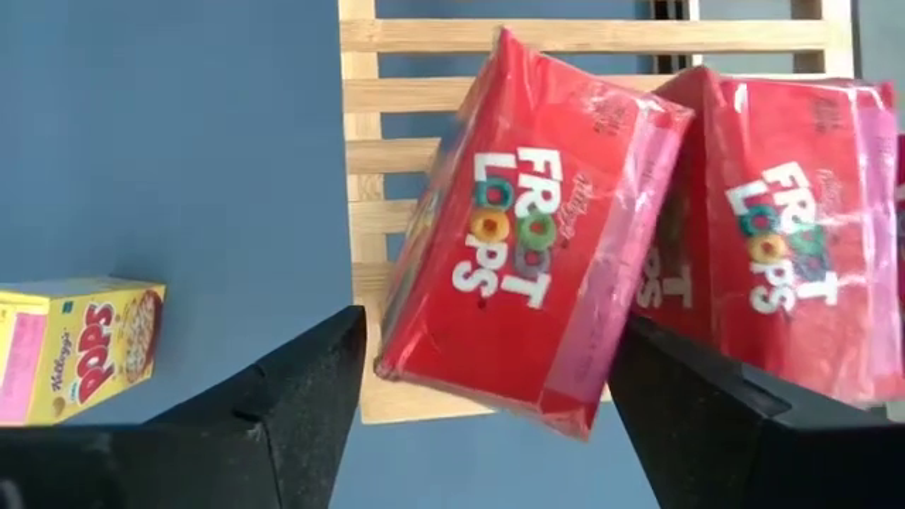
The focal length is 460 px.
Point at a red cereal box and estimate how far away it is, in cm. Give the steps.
Pixel: (514, 283)
Edge pixels: (476, 399), (581, 72)
Apparent span = sqrt((581 - 476)^2 + (399 - 72)^2) = 343 px
Physical span ≈ 7.2 cm
Distance = focal length * physical span / apparent span = 460 * 7.2 / 343 = 9.7 cm
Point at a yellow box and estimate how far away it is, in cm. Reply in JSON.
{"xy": [79, 324], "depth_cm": 25.7}
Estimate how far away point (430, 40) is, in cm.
21.5
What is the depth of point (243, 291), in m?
0.358
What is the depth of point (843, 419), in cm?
5.7
